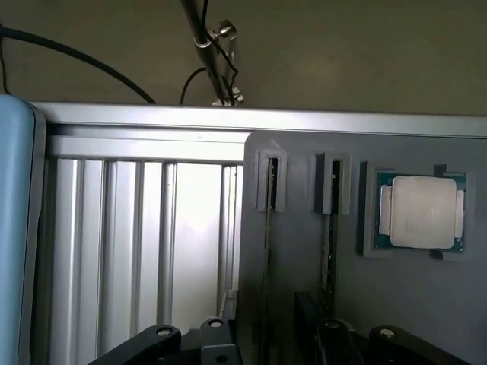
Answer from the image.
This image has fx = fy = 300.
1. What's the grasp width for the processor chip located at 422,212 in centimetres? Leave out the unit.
5.0
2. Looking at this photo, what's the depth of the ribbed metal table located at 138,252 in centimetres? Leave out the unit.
20.2
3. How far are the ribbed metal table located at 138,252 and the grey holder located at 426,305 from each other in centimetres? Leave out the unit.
19.0
